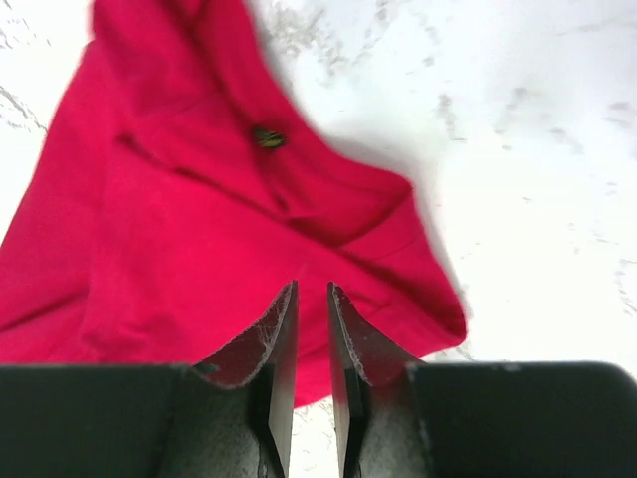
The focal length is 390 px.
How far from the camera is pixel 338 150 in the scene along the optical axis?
0.201 meters

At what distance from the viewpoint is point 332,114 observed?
0.195 meters

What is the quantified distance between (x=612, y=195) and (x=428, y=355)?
0.121m

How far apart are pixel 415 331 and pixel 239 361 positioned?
0.139 meters

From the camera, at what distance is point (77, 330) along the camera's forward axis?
0.249 m

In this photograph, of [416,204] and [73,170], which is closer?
[416,204]

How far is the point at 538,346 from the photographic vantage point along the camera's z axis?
20.4cm

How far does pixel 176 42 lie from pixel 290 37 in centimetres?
5.7

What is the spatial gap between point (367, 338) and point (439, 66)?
13.7cm

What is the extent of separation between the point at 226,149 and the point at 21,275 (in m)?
0.167

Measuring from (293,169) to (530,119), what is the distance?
11.0 centimetres

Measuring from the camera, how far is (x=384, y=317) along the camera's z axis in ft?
0.651

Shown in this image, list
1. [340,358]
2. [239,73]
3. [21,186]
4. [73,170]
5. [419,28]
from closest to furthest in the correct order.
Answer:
[340,358]
[419,28]
[239,73]
[73,170]
[21,186]

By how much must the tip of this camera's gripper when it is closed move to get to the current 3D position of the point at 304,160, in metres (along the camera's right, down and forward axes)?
(-0.004, -0.059, 0.042)

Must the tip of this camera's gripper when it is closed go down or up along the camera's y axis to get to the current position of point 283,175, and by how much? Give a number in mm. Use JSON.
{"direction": "up", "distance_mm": 52}

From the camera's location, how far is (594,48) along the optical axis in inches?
6.17

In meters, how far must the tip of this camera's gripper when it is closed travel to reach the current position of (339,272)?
0.047

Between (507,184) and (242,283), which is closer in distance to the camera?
(507,184)

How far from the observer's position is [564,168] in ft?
0.570

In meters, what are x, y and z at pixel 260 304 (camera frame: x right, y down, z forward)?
(-0.031, 0.036, 0.215)

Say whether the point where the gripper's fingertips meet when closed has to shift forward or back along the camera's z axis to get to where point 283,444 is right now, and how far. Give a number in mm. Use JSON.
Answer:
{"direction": "back", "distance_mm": 66}

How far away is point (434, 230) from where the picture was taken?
7.88 inches

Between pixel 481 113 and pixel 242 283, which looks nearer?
pixel 481 113

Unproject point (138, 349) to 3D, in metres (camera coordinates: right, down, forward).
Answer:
(-0.112, 0.068, 0.243)

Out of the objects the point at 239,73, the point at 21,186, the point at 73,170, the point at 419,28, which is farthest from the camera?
the point at 21,186

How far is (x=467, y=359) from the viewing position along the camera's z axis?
21.9 cm

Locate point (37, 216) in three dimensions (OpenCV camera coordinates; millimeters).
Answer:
(-176, -15, 242)
